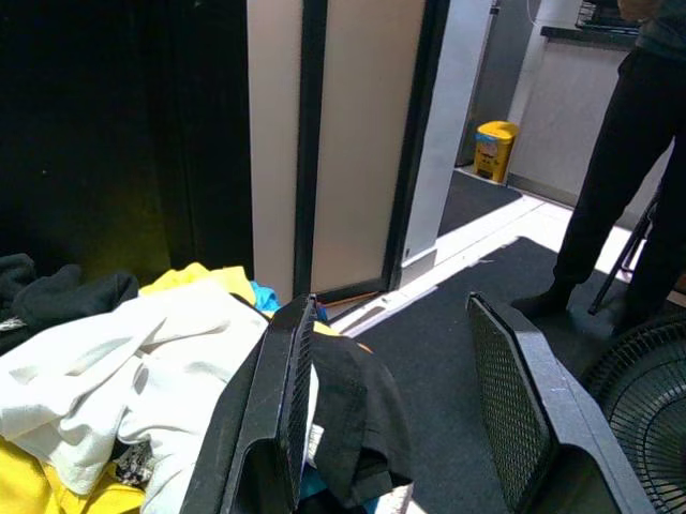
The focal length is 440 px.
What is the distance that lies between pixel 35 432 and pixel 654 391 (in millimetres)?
601

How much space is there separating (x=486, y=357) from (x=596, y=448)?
34 millimetres

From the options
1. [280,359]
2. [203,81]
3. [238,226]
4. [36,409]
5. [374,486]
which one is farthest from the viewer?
[238,226]

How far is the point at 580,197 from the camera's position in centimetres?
117.8

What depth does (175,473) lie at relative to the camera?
24.7 centimetres

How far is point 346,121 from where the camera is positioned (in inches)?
40.27

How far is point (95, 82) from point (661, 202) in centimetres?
121.1

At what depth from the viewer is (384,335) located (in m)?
1.198

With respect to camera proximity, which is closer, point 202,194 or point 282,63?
point 202,194

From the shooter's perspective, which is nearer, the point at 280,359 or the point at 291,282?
the point at 280,359

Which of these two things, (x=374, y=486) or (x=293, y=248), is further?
(x=293, y=248)

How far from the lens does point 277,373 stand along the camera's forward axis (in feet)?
0.261

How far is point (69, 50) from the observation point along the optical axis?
363 millimetres

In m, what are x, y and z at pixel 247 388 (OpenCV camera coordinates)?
(-0.018, 0.025, 0.079)

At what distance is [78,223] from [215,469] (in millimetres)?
440

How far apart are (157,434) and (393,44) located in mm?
961

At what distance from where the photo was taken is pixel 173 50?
42.3 cm

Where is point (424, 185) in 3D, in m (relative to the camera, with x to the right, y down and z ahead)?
(0.232, -0.183, 1.259)

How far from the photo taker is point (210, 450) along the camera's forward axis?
0.070 meters

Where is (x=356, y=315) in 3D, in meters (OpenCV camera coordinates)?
(0.034, 0.193, 1.266)

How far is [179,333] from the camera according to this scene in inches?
11.39

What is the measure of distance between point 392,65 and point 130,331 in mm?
915

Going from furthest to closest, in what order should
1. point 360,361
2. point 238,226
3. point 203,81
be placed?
point 238,226
point 203,81
point 360,361
